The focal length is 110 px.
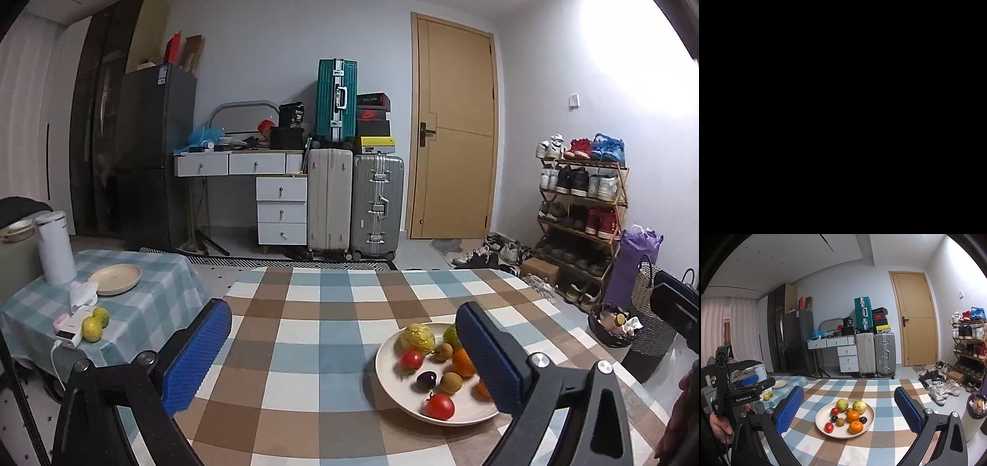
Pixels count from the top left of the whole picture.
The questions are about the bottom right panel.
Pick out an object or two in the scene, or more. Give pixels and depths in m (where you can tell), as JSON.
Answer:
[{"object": "checked table", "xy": [881, 391], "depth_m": 0.510}, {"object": "bin", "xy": [975, 413]}]

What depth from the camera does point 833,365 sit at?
251.6 cm

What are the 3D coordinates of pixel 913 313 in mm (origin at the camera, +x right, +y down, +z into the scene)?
(1395, -958, 1926)

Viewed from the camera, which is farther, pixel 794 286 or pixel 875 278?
pixel 794 286

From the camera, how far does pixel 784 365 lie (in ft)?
8.08

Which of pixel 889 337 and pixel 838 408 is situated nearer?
pixel 838 408

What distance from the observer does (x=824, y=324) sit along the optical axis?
7.843ft

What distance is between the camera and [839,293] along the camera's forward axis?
2.22m

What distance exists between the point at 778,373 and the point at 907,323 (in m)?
3.37

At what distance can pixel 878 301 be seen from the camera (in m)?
2.06

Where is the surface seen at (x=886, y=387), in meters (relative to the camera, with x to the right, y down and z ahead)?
(0.198, 0.159, 0.537)

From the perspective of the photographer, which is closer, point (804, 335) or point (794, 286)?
point (804, 335)

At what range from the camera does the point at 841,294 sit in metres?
2.21

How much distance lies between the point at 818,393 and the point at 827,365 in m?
2.01

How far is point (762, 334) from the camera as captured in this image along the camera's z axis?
2476 mm

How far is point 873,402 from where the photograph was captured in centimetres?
42.9

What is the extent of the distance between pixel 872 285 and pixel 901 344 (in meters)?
1.46

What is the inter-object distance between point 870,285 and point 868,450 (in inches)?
103.37
